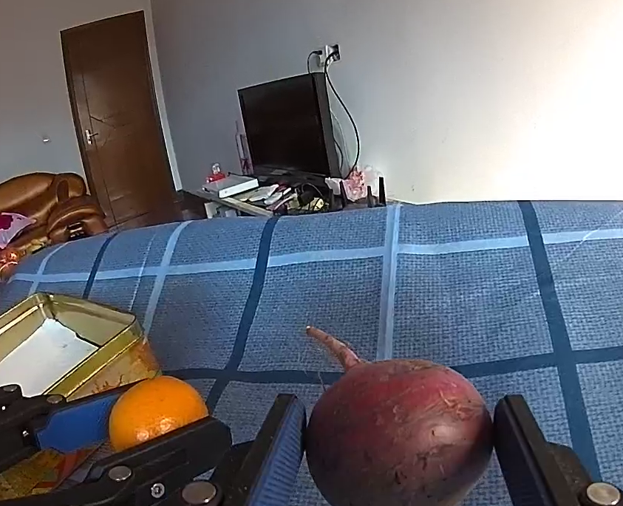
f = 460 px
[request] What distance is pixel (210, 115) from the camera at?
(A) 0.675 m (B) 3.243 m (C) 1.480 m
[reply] (B) 3.243 m
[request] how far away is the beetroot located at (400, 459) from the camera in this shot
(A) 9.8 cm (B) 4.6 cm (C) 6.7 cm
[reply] (A) 9.8 cm
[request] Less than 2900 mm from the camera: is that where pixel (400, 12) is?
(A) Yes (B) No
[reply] (A) Yes
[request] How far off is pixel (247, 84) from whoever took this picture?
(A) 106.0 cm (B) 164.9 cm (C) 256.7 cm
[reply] (C) 256.7 cm
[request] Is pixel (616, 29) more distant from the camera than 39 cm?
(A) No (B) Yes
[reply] (B) Yes
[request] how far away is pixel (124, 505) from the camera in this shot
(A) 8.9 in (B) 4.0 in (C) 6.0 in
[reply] (B) 4.0 in
